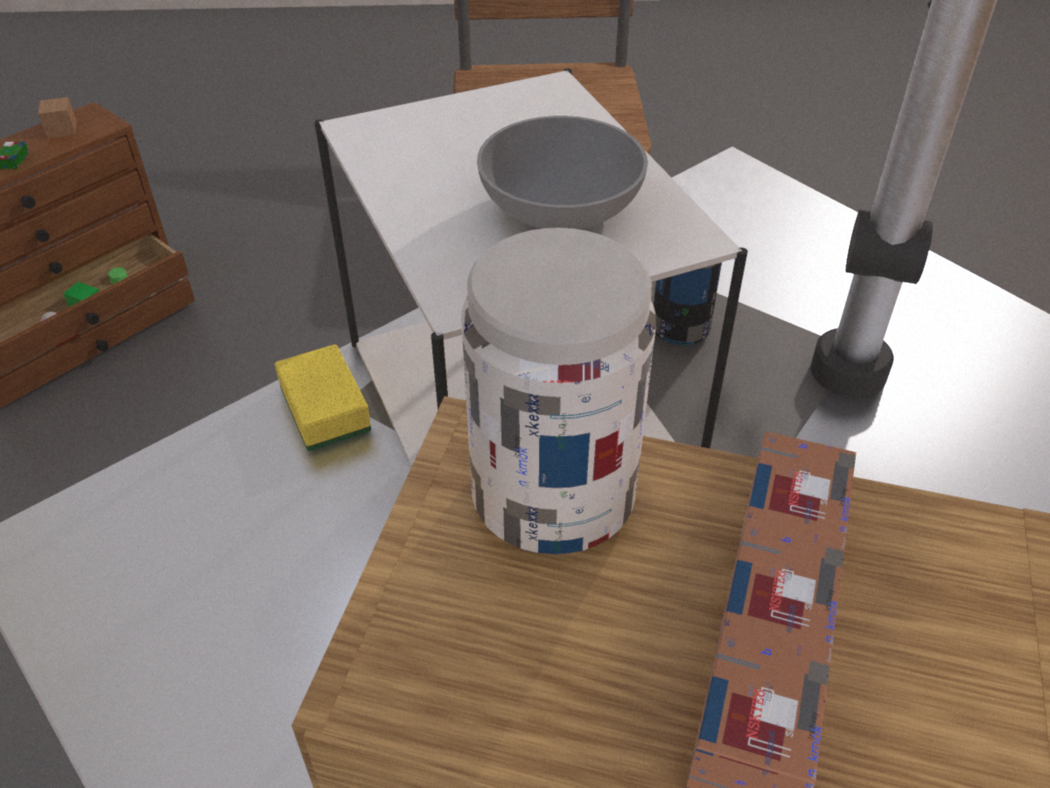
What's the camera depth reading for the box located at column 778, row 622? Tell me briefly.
42.4 centimetres, roughly.
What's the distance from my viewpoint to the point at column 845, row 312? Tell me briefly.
About 94.5 centimetres.
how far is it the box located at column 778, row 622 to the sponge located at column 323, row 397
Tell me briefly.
roughly 60.0 centimetres
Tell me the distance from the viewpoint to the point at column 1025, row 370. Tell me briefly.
Looks like 100.9 centimetres.
